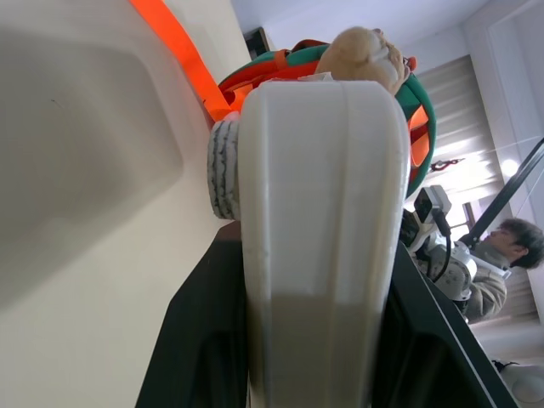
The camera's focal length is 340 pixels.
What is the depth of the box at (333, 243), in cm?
5.9
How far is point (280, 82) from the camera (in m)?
0.062
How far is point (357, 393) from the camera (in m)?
0.062
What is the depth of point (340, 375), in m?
0.061
